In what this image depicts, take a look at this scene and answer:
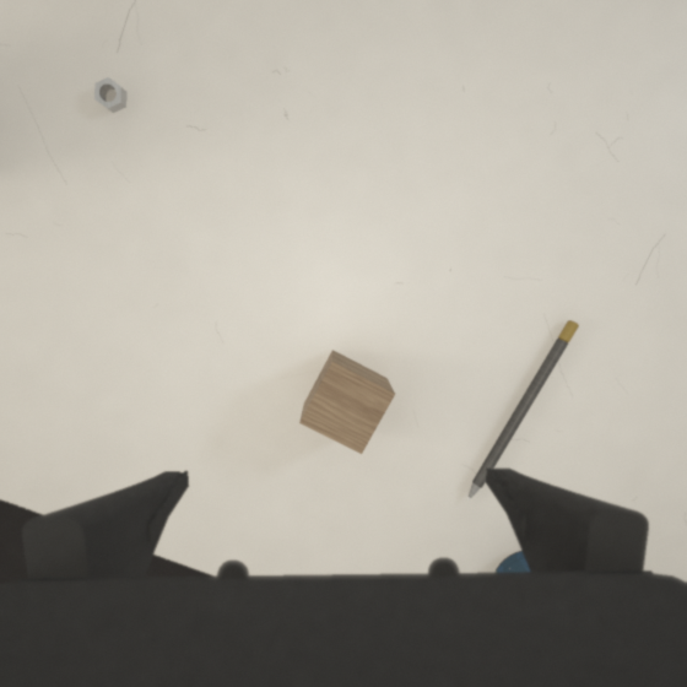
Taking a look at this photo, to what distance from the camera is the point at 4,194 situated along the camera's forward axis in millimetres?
300

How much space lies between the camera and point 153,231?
30.6 centimetres

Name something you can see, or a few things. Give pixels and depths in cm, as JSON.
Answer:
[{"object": "block", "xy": [346, 401], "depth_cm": 28.2}, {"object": "pen", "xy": [524, 405], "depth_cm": 32.3}, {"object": "nut", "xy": [102, 93], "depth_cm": 28.8}]

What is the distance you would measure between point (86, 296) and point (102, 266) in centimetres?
2.3

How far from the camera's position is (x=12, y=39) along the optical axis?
0.29 m

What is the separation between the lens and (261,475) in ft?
1.10

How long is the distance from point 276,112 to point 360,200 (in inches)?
3.04

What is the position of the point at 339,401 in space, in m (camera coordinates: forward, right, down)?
(0.282, -0.003, 0.036)

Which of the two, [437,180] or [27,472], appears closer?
[437,180]

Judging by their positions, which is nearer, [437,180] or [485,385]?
[437,180]

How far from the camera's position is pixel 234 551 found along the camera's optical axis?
343 millimetres

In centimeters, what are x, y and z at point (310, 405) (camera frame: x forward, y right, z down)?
(28.2, -2.0, 3.8)

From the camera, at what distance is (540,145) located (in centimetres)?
30.4

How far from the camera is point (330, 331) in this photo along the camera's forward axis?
319mm

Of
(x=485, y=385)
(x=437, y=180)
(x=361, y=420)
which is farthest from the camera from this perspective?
(x=485, y=385)

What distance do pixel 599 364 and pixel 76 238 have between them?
37.1 centimetres

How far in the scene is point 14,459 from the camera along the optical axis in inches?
12.91

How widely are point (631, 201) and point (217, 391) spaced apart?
312 millimetres
